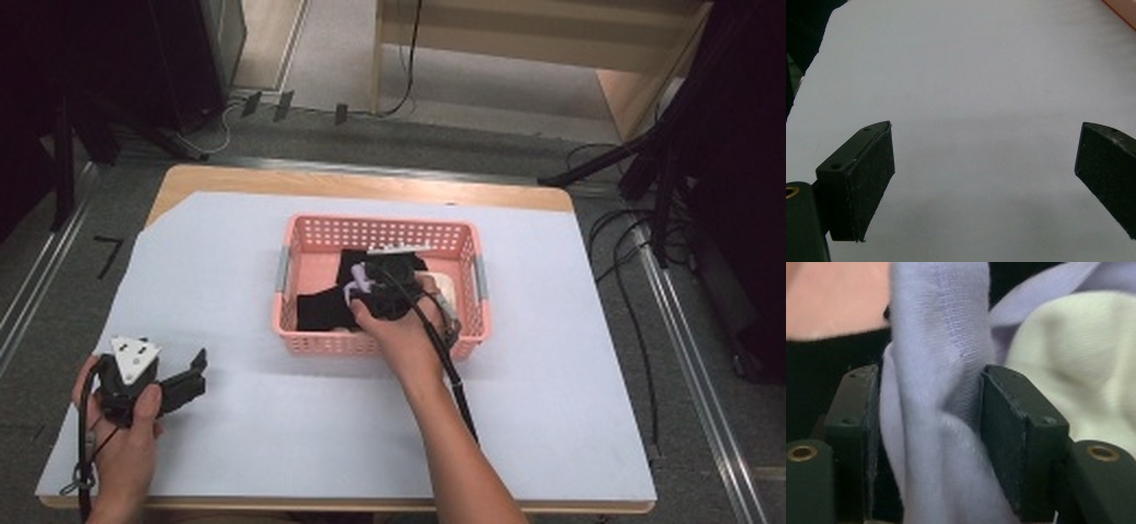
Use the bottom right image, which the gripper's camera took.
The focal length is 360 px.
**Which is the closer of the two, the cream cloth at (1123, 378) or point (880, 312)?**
the cream cloth at (1123, 378)

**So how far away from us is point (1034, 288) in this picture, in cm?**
13.0 cm

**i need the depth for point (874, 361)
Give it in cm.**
15.2 cm

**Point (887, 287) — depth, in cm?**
17.8 cm

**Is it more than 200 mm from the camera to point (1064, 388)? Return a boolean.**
false

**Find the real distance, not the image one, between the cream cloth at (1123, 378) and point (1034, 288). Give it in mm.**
41 mm

